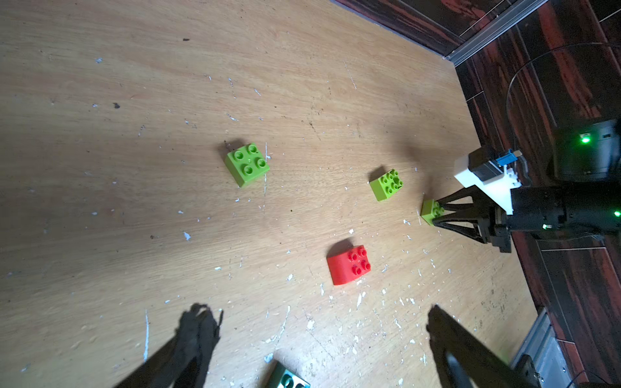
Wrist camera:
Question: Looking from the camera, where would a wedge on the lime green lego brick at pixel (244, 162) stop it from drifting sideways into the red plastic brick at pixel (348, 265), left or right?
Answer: right

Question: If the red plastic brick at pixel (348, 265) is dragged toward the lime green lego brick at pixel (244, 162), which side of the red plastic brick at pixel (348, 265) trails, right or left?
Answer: right

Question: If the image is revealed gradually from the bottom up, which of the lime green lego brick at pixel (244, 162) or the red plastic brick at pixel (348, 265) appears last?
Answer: the lime green lego brick

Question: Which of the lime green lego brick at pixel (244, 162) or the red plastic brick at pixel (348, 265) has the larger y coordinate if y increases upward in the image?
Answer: the lime green lego brick

